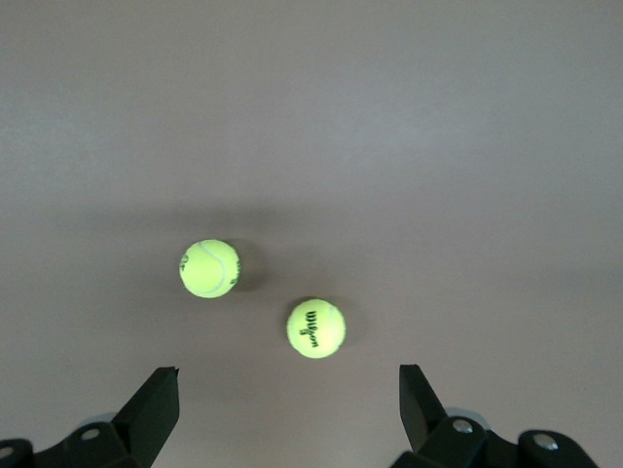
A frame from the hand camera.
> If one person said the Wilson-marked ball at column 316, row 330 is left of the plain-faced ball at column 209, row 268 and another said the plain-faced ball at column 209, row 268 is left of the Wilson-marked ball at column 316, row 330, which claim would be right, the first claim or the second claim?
The second claim
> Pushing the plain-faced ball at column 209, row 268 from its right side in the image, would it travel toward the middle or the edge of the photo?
The edge
